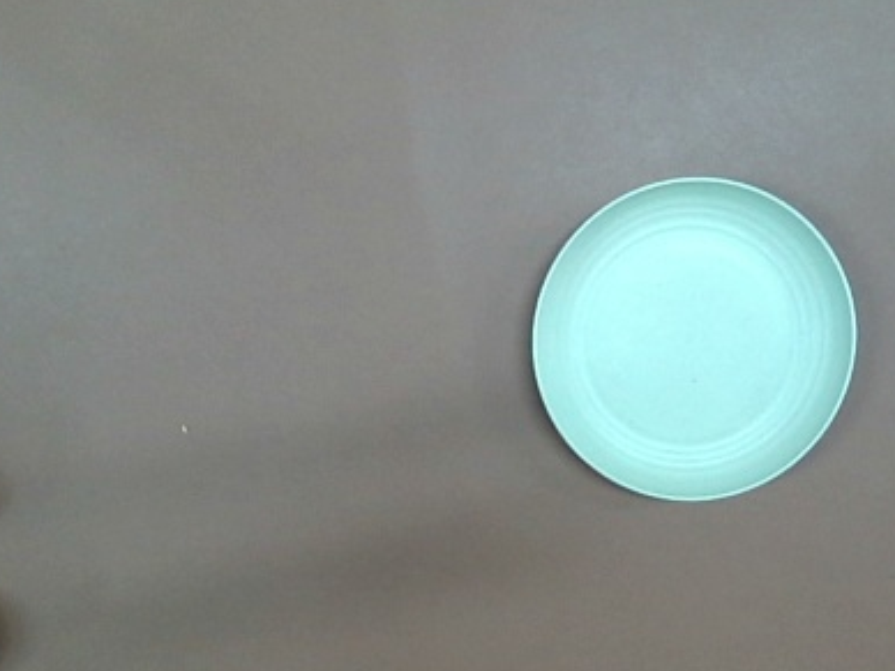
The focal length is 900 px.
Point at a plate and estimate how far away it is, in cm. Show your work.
Location: (697, 326)
Opposite edges: (694, 178), (694, 499)
Size in pixels = 499 - 178 = 321 px
True size ~ 22.4 cm
Depth = focal length * true size / size in pixels = 900 * 22.4 / 321 = 62.8 cm
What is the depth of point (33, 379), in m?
0.648
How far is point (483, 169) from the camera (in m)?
0.620
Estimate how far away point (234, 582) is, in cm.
67.7
